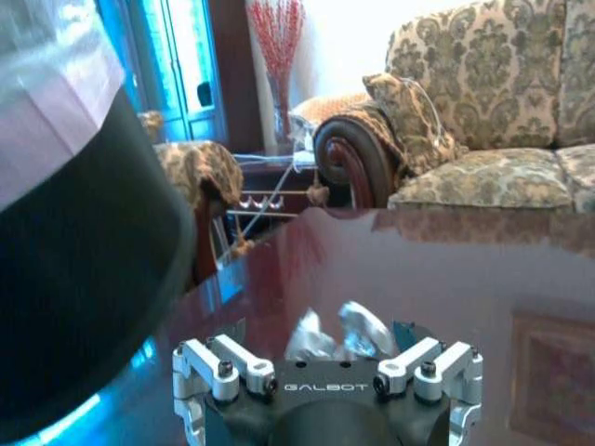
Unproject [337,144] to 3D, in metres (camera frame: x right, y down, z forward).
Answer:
(0.143, -0.236, 1.159)

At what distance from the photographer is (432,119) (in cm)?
124.0

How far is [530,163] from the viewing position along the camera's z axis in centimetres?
102.1

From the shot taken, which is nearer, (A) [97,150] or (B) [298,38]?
(A) [97,150]

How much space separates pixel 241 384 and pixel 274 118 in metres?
2.159

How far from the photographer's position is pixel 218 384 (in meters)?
0.120

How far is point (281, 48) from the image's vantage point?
209.4cm

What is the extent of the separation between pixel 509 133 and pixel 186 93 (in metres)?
2.126

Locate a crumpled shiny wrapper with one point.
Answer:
(357, 343)

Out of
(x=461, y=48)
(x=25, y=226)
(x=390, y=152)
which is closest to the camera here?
(x=25, y=226)

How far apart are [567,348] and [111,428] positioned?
41.3cm

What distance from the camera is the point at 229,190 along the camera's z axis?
41.17 inches

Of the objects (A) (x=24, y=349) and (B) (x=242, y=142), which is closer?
(A) (x=24, y=349)

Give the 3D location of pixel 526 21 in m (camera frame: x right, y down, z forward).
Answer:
(0.943, -0.639, 1.254)

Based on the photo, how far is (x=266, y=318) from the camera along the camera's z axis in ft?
1.266

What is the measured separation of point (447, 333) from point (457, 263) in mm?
156

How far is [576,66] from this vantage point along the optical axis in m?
1.175

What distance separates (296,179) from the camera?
1385 millimetres
